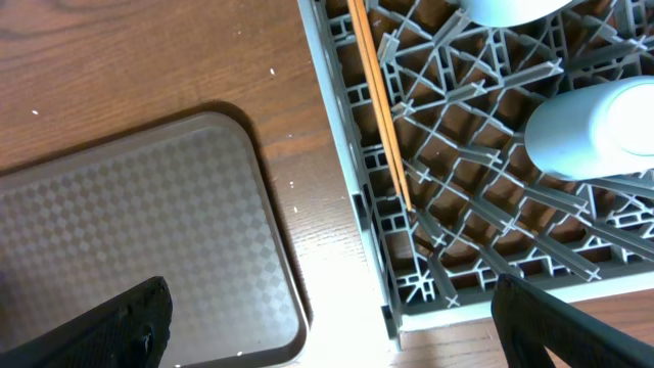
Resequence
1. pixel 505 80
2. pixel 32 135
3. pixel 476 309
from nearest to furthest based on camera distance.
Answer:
pixel 505 80 < pixel 476 309 < pixel 32 135

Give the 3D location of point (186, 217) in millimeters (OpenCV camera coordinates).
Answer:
(-160, 40, 384)

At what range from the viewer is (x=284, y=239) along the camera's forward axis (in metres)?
0.38

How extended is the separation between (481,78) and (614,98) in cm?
12.4

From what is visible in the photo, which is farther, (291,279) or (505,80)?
(291,279)

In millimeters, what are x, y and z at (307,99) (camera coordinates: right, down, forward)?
(-18, -87, 349)

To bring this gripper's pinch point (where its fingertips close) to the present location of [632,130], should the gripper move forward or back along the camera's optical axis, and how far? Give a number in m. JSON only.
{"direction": "forward", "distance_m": 0.103}

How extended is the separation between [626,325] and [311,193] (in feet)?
1.17

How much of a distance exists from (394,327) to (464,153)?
167 mm

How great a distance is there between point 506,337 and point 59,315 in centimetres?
53.6

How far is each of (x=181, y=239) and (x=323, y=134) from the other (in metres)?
0.21

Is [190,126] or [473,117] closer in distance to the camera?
[473,117]

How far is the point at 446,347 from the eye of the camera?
374 mm

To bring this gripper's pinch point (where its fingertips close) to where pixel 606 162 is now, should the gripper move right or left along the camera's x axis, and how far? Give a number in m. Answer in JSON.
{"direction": "right", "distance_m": 0.180}

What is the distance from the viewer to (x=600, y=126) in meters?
0.20

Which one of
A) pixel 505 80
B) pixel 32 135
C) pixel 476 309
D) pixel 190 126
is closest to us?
pixel 505 80

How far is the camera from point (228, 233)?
38.1 cm

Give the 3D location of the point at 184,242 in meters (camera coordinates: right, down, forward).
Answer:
(-0.164, 0.071, 0.390)

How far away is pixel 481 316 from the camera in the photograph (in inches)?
13.04

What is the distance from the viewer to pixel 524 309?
0.260 feet

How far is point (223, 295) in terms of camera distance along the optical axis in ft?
1.29

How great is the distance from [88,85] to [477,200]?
0.44 meters

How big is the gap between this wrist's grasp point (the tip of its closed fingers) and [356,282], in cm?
29.2

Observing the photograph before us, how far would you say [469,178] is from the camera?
33.5cm

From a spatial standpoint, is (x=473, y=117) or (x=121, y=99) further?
(x=121, y=99)

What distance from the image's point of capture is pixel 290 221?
1.220ft

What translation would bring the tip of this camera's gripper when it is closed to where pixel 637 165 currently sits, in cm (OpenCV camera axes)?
(19.4, -4.6, 10.8)
